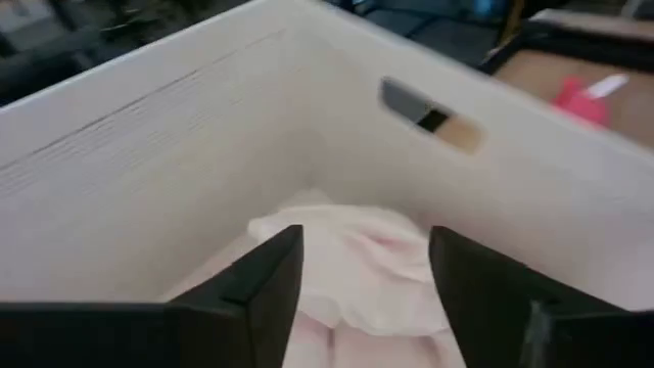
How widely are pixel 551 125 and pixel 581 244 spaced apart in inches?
2.84

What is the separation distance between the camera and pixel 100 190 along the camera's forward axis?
238 mm

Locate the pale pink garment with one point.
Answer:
(358, 276)

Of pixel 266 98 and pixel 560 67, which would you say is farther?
pixel 560 67

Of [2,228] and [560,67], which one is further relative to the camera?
[560,67]

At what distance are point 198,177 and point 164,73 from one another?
95 mm

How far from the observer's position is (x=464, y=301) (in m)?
0.083

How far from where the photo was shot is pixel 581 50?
56.8 cm

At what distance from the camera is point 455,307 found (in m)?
0.087

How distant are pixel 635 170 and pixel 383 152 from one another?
155mm

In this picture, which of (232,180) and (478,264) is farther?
(232,180)

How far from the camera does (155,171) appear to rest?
0.262 meters

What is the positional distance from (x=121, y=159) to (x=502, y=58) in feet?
2.047

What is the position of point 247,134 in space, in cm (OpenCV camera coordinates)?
(-7.7, -5.0, 30.9)

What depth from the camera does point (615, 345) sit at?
0.043m

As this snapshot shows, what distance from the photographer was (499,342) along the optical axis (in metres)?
0.068

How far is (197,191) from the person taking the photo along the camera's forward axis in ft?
0.987

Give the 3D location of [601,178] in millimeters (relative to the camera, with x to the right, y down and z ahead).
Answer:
(130, -4, 157)
